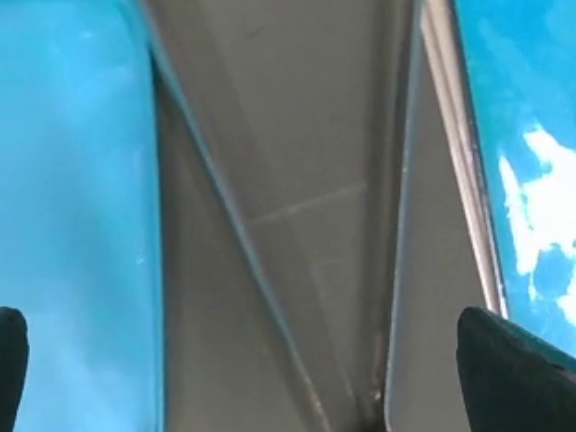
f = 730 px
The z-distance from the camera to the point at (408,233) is twenty-seven centimetres.
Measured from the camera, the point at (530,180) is twenty-seven centimetres away.
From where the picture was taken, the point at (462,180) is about twenty-seven centimetres away.
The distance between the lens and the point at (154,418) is twenty-six centimetres.
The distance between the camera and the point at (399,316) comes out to twenty-seven centimetres.
